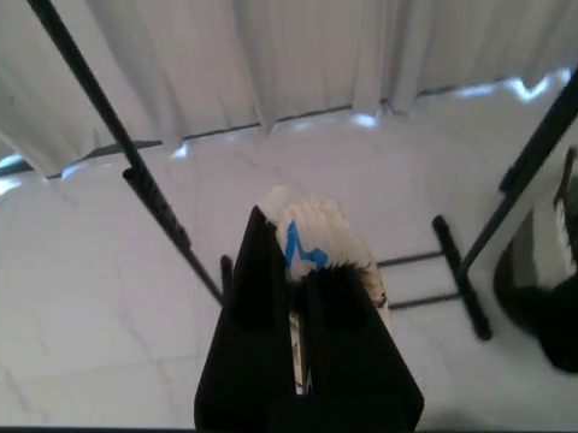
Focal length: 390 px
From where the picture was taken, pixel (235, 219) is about 142 cm away.
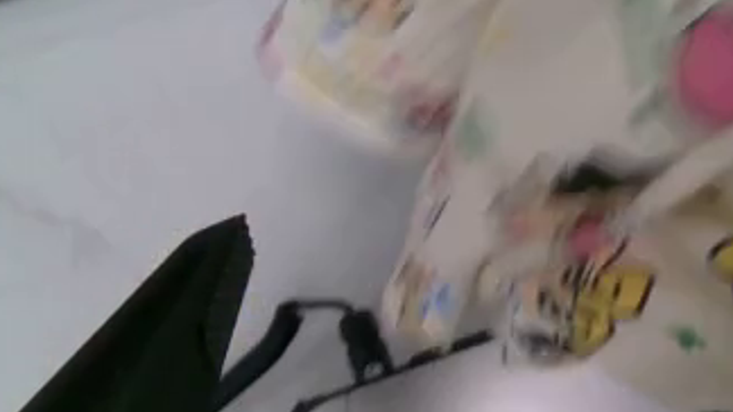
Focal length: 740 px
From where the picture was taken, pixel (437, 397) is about 43 cm away.
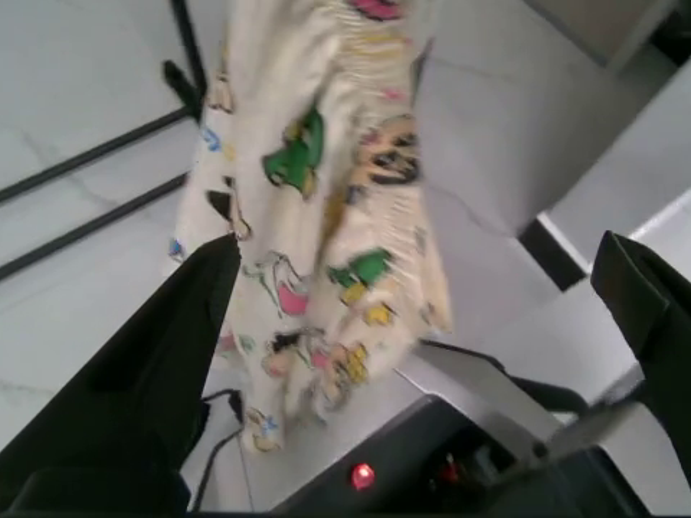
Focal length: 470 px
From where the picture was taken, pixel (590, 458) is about 31 cm away.
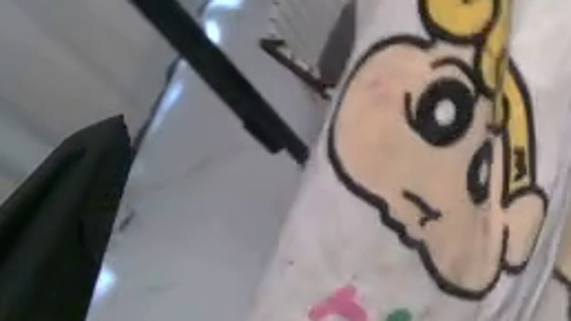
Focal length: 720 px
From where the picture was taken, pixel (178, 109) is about 181 cm away.
